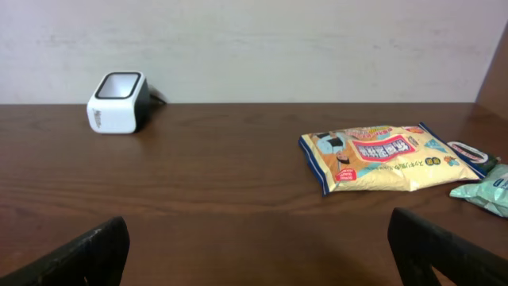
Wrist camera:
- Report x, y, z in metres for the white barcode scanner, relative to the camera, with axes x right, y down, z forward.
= [-0.235, -0.068, 0.456]
